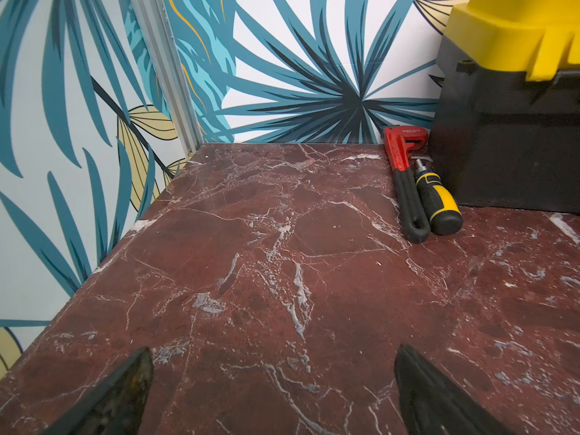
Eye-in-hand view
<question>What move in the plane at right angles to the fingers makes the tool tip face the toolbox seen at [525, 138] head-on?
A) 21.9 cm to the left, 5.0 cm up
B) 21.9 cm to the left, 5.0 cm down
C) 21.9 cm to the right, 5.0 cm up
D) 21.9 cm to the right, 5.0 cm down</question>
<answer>C)</answer>
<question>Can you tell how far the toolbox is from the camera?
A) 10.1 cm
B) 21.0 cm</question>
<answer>B)</answer>
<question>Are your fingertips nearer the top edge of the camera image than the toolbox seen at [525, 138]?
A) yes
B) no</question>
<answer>B)</answer>
